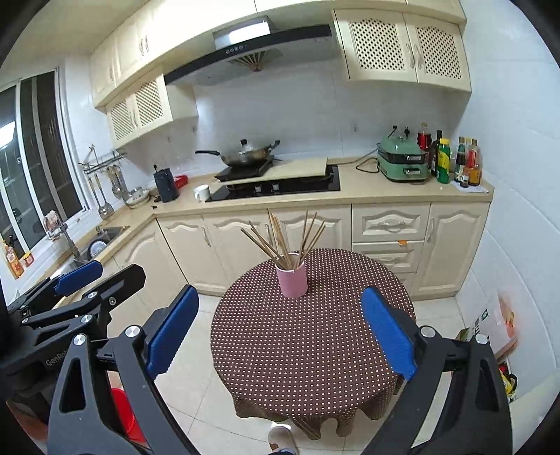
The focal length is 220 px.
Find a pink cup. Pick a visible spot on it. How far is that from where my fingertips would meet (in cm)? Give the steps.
Where the fingertips would meet: pixel (281, 287), depth ≈ 12.9 cm
Pink cup: pixel (292, 279), depth ≈ 55.5 cm
Ahead = object depth - fingertip depth = 55.5 - 12.9 = 42.6 cm
Right of the fingertips ≈ 3.4 cm
Down from the fingertips ≈ 9.8 cm
Distance = √(ahead² + right² + down²) = √(42.6² + 3.4² + 9.8²) = 43.8 cm
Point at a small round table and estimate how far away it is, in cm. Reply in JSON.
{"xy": [307, 343], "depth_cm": 45.8}
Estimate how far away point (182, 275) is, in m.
1.488
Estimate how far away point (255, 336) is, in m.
0.500
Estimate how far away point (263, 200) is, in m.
1.040
